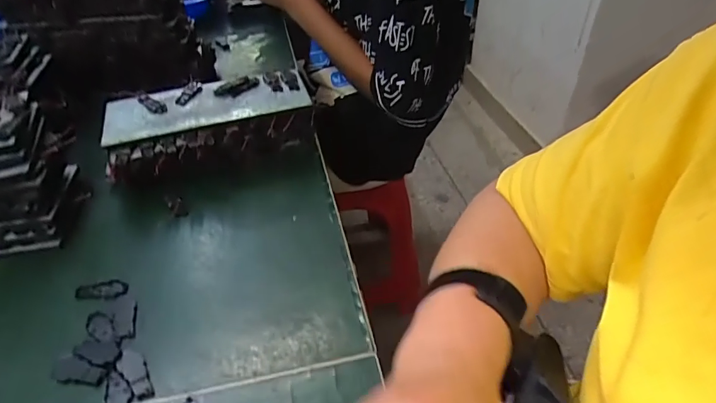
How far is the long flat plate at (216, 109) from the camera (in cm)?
46.6
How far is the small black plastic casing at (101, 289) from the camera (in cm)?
36.7
